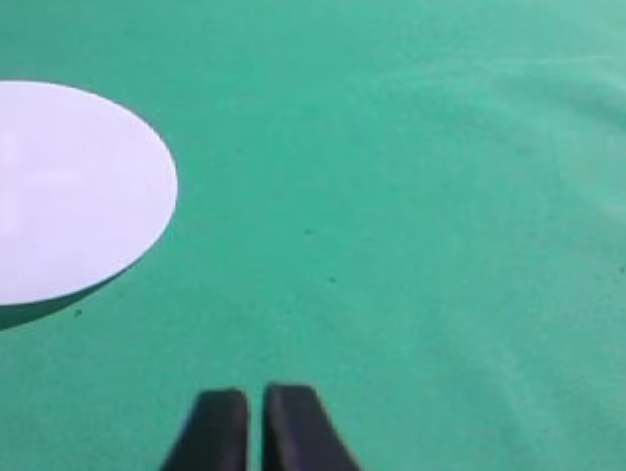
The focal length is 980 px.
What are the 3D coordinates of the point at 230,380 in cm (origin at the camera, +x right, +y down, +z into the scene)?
(-2.2, 3.9, 26.4)

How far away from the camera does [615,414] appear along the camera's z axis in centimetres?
26.0

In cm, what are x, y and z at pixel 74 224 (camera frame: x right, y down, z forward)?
(-7.5, -0.3, 30.2)

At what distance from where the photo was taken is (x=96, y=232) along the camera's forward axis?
301mm

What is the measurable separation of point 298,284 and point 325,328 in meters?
0.019

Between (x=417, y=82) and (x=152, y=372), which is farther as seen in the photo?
(x=417, y=82)

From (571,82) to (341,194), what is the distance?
0.350ft

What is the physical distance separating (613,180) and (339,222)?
0.302 ft

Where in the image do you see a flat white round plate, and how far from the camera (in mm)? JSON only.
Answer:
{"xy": [0, 190], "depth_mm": 311}

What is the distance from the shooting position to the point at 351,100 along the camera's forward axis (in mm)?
361

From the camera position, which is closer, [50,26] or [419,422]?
[419,422]

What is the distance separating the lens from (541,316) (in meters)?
0.284

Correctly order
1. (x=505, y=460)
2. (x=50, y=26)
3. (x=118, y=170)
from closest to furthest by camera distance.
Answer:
1. (x=505, y=460)
2. (x=118, y=170)
3. (x=50, y=26)

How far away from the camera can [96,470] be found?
0.242m

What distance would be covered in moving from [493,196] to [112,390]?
13.9cm

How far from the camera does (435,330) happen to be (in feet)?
0.915

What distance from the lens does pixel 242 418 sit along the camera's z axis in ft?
0.353

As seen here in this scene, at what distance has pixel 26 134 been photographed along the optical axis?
0.333 m
